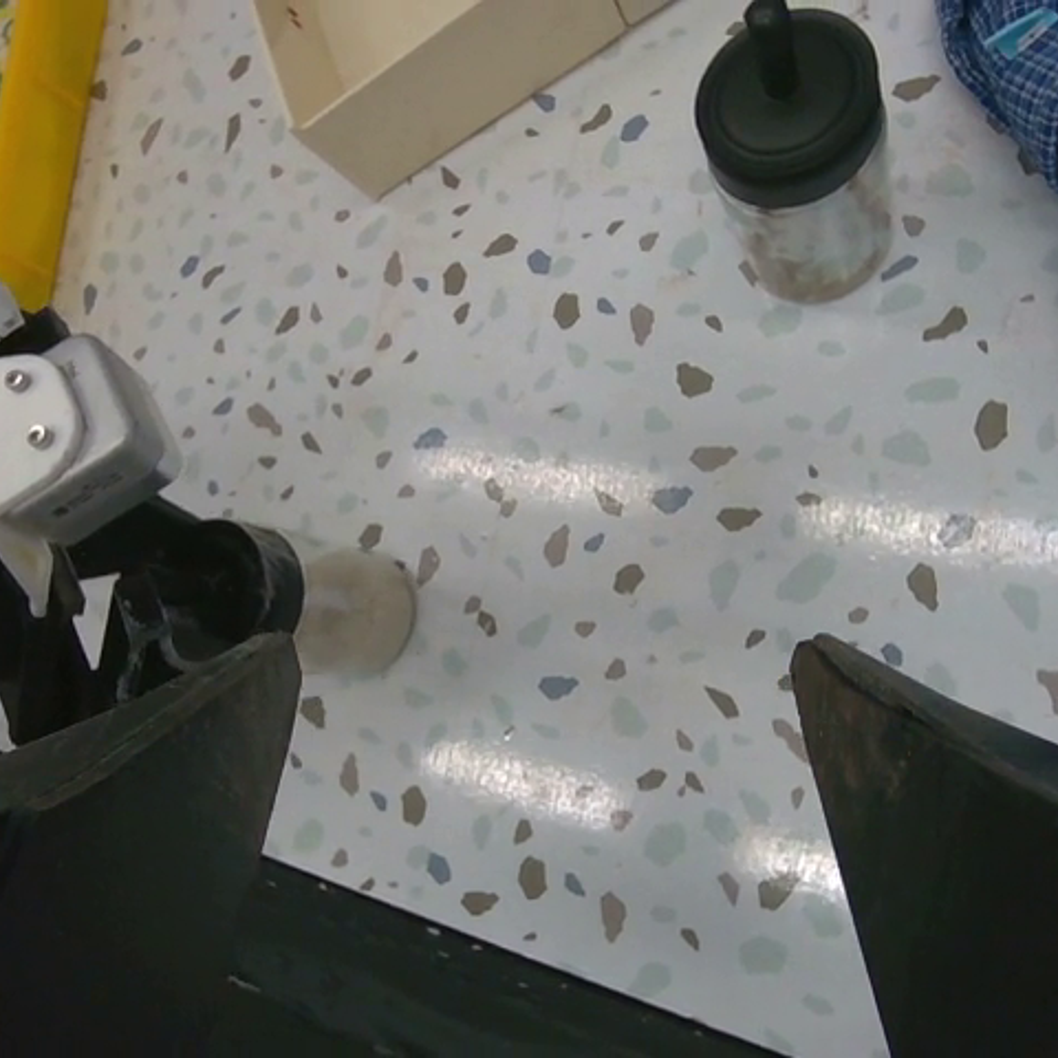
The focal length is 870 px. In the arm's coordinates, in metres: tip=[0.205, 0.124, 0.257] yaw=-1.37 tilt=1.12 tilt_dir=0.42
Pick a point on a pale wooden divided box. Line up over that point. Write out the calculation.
Pale wooden divided box: at (391, 82)
Where the gripper would land: (779, 686)
Error right in the image ≈ -0.158 m
Error up in the image ≈ 0.291 m
Image right, in the arm's axes = (cos(yaw), sin(yaw)) = (cos(-1.37), sin(-1.37)) = (0.199, -0.980)
Image up, in the arm's axes = (-sin(yaw), cos(yaw)) = (0.980, 0.199)
Move = error right * image right + error up * image up = -0.158 * (0.199, -0.980) + 0.291 * (0.980, 0.199) = (0.254, 0.213) m
Goal = tip + move = (0.205, 0.124) + (0.254, 0.213) = (0.459, 0.337) m
Length of the move = sqrt(0.254^2 + 0.213^2) = 0.331 m
Already lined up (within 0.02 m)? 0.331 >= 0.02, so no
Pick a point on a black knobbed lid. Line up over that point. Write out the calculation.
Black knobbed lid: at (787, 93)
Where the gripper would land: (779, 686)
Error right in the image ≈ 0.033 m
Error up in the image ≈ 0.192 m
Image right, in the arm's axes = (cos(yaw), sin(yaw)) = (cos(-1.37), sin(-1.37)) = (0.199, -0.980)
Image up, in the arm's axes = (-sin(yaw), cos(yaw)) = (0.980, 0.199)
Move = error right * image right + error up * image up = 0.033 * (0.199, -0.980) + 0.192 * (0.980, 0.199) = (0.195, 0.006) m
Goal = tip + move = (0.205, 0.124) + (0.195, 0.006) = (0.400, 0.130) m
Length of the move = sqrt(0.195^2 + 0.006^2) = 0.195 m
Already lined up (within 0.02 m)? 0.195 >= 0.02, so no
